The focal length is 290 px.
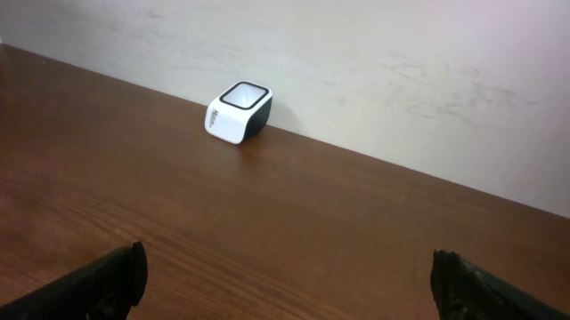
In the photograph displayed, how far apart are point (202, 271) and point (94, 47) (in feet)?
2.332

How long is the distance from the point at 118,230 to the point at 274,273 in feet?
0.579

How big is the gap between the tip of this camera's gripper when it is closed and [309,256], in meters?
0.256

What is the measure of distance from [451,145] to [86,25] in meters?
0.883

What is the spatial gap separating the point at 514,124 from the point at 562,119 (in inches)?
2.62

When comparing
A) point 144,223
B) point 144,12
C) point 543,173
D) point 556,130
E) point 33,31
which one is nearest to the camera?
point 144,223

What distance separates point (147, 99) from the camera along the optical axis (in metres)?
0.664

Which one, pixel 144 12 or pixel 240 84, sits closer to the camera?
pixel 240 84

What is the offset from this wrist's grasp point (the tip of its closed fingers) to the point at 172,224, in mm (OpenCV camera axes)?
(-129, 42, 245)

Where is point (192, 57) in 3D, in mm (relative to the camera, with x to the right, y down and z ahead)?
(-204, -232, 655)

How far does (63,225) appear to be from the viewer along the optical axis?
30.7cm

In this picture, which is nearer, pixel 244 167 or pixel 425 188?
pixel 244 167

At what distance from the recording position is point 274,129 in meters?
0.646

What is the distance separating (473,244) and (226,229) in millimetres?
356

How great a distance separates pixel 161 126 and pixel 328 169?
12.92 inches

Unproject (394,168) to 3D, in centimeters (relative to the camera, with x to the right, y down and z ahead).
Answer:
(23.0, 1.9, 59.0)

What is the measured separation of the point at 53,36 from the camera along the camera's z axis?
753 millimetres

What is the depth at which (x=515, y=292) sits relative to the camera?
65mm

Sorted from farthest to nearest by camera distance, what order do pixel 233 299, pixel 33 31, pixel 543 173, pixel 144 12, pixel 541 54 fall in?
pixel 33 31 → pixel 144 12 → pixel 543 173 → pixel 541 54 → pixel 233 299

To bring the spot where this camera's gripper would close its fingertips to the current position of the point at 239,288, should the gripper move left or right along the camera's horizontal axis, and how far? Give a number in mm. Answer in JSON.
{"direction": "left", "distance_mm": 42}

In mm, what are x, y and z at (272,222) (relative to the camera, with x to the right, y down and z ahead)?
(-13, 83, 376)

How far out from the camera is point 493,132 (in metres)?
0.530

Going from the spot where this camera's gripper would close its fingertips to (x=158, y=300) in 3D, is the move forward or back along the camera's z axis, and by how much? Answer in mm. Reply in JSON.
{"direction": "forward", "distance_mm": 160}

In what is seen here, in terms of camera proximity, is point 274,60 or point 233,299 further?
point 274,60

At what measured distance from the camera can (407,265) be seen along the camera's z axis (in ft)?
1.164

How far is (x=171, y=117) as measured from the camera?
598 millimetres

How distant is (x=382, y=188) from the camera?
1.673 ft
